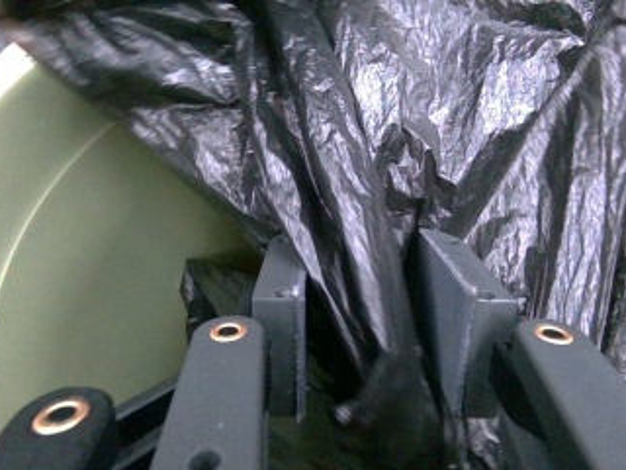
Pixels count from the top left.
**Question:** From this vantage point, how far off is the bag at x=458, y=126?
**Answer:** About 5.1 in

**Question:** I want to know how far the surface at x=265, y=175 is from the camera.
**Answer:** About 3.6 in

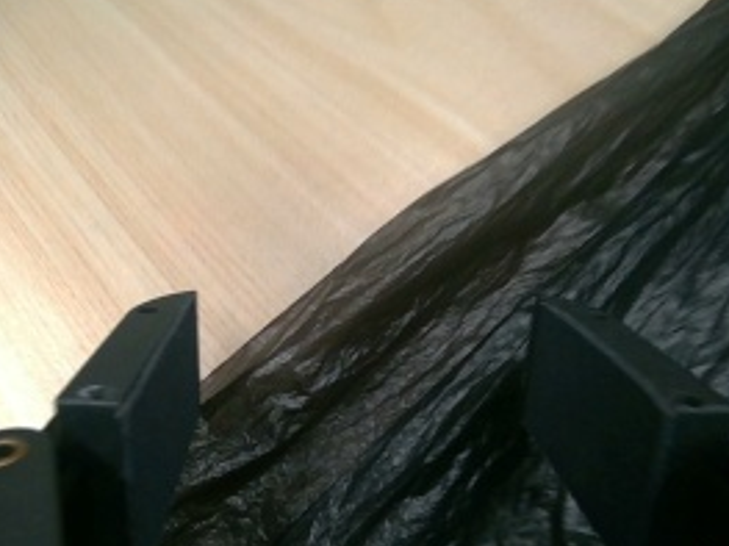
**Question:** From this vantage point, how far off is the surface at x=472, y=225?
**Answer:** About 5.5 in

**Question:** I want to know how far the bag at x=605, y=278 is from the camera.
**Answer:** About 4.7 in

